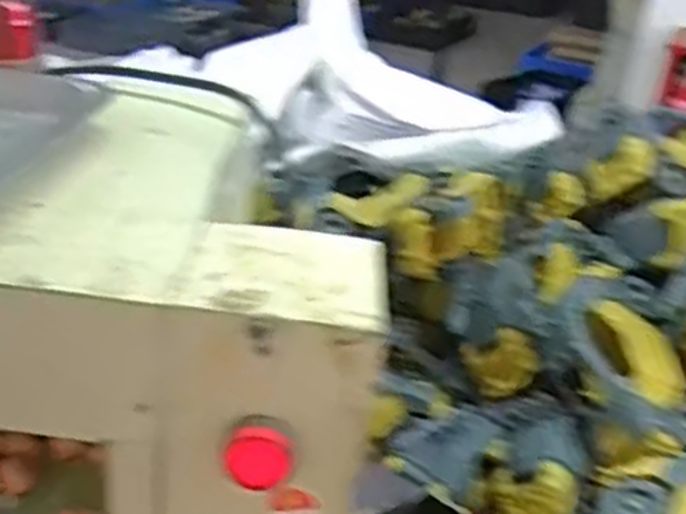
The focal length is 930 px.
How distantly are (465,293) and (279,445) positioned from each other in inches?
14.39

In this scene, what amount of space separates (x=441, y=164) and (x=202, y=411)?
0.57 meters

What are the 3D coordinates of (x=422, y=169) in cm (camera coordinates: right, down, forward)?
(7.0, -7.7, 89.2)

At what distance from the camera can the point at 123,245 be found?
1.269ft

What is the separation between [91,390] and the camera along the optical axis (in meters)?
0.36

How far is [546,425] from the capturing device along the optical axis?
2.130ft

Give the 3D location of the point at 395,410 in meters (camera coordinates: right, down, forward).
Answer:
(0.037, 0.115, 0.688)

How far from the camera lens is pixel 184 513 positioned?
15.48 inches

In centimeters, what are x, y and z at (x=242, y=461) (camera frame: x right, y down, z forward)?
(-4.0, 8.1, 35.9)

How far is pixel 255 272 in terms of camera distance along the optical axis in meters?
0.38

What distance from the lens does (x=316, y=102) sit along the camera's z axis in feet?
3.26

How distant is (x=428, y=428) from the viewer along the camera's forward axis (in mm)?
627

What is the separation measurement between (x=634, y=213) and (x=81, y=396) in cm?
52.7

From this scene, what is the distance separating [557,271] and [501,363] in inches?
3.91

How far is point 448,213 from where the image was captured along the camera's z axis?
0.74 meters

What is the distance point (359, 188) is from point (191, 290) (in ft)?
1.76

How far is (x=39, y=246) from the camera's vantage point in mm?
383
